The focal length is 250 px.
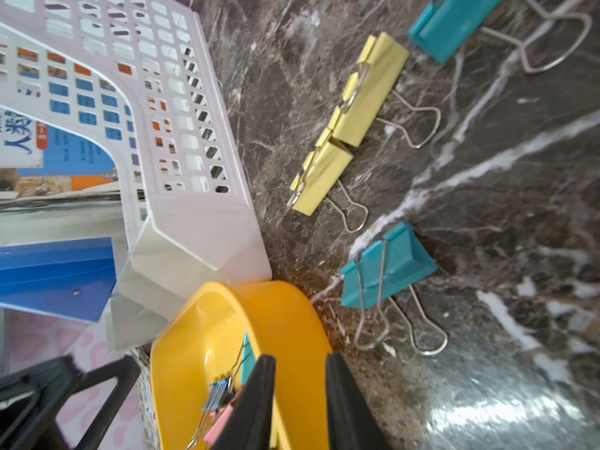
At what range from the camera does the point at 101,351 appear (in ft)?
2.180

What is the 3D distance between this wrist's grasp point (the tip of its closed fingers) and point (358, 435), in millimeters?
38

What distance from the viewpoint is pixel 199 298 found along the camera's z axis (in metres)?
0.182

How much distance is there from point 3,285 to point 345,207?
0.368 meters

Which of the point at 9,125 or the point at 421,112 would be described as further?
the point at 9,125

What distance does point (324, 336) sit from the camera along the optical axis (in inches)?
6.83

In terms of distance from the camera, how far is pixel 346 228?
0.166 metres

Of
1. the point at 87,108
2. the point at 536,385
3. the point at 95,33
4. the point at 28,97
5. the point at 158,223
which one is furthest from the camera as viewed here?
the point at 87,108

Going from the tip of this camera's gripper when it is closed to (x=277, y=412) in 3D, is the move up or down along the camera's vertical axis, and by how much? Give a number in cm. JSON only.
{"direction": "down", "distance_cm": 3.1}

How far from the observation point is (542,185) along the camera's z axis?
0.102 meters

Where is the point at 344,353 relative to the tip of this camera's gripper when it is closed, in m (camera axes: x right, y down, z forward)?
(0.031, 0.031, 0.078)

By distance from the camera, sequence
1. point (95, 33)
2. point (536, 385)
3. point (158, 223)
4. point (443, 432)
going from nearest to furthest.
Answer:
point (536, 385)
point (443, 432)
point (158, 223)
point (95, 33)

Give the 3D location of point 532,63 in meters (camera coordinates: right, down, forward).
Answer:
(0.093, -0.060, 0.102)

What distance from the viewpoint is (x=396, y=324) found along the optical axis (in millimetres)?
146

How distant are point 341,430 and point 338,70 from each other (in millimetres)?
178

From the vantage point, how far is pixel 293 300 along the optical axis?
0.570 ft

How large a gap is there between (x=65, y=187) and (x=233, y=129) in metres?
0.174

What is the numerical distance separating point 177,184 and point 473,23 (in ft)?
0.664

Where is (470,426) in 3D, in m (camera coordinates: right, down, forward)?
(0.082, 0.090, 0.122)

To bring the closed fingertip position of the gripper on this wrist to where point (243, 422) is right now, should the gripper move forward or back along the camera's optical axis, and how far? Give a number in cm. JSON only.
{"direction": "back", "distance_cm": 3.2}

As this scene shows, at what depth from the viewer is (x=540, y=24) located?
0.330 feet

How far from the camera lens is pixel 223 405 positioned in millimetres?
263

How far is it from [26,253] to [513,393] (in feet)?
1.308

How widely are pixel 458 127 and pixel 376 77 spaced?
0.155ft

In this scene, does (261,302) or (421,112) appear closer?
(421,112)

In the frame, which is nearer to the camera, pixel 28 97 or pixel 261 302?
pixel 261 302

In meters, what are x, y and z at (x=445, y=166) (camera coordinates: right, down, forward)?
(0.072, -0.027, 0.126)
